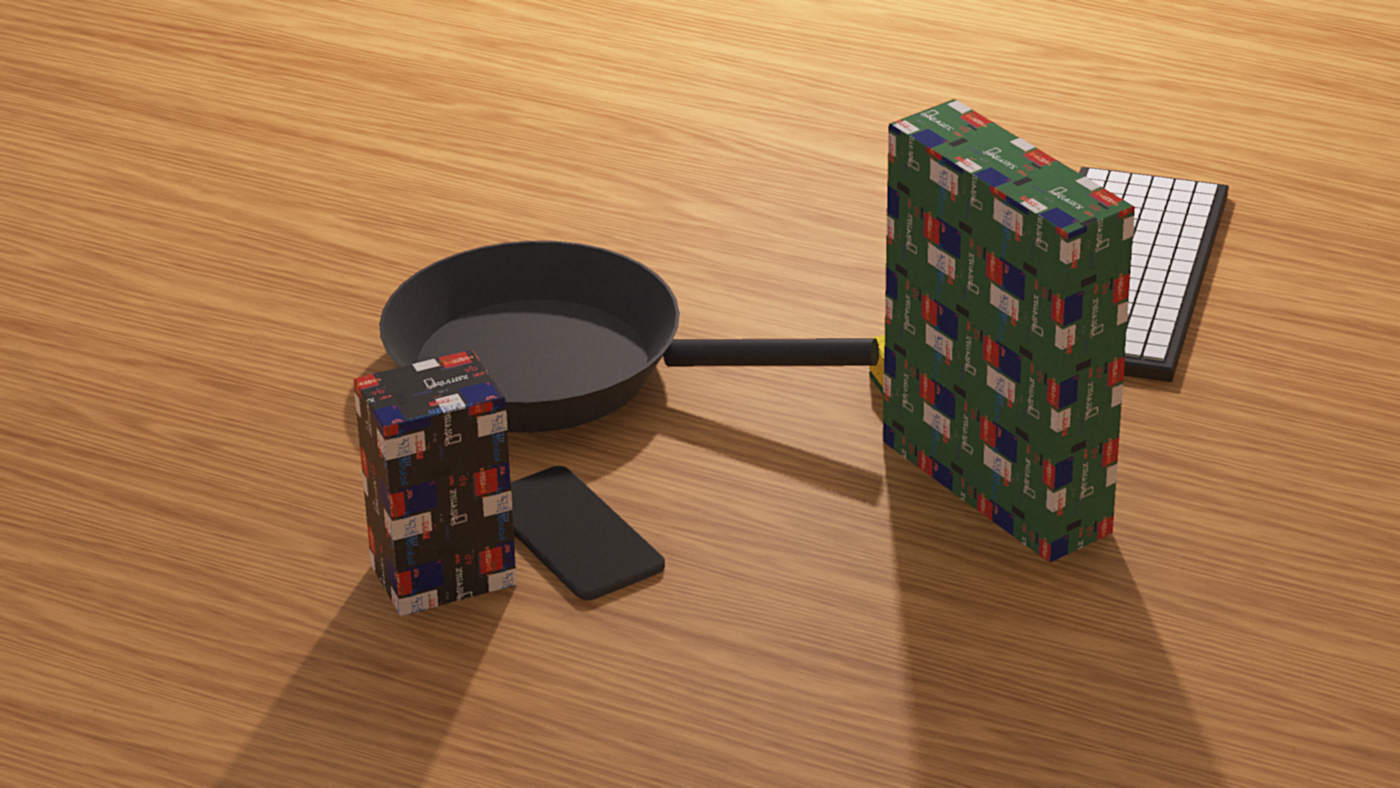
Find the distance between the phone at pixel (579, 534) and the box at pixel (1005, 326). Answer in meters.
0.4
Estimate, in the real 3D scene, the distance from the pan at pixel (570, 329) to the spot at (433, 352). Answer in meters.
0.1
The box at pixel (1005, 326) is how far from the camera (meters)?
2.3
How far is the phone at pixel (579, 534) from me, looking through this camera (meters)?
2.3
